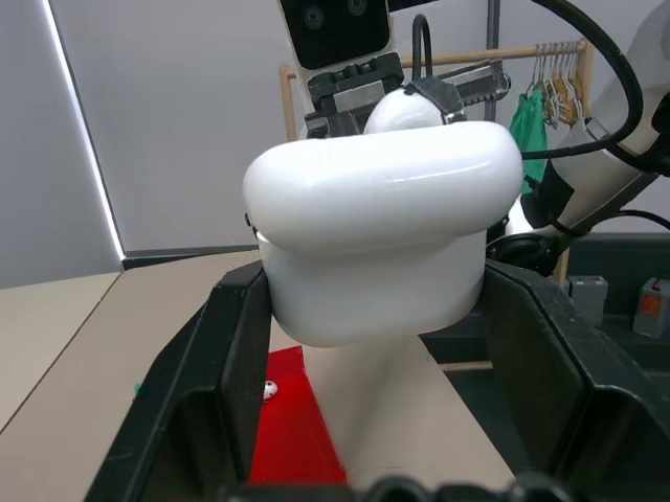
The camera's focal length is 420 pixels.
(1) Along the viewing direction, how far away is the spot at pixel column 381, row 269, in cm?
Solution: 8.8 cm
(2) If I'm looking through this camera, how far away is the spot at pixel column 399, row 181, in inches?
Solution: 2.8 in
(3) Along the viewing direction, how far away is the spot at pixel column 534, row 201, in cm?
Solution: 35.5 cm
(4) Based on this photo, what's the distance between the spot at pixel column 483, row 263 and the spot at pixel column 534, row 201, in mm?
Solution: 302 mm
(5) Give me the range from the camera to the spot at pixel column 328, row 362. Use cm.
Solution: 38.1 cm
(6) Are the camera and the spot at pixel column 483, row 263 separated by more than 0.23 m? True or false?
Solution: False
